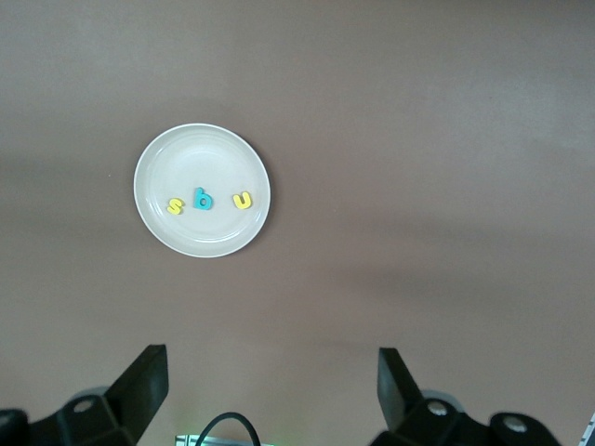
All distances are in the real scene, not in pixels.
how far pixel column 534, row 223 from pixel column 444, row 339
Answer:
241 millimetres
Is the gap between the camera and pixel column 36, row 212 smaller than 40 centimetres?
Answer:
no
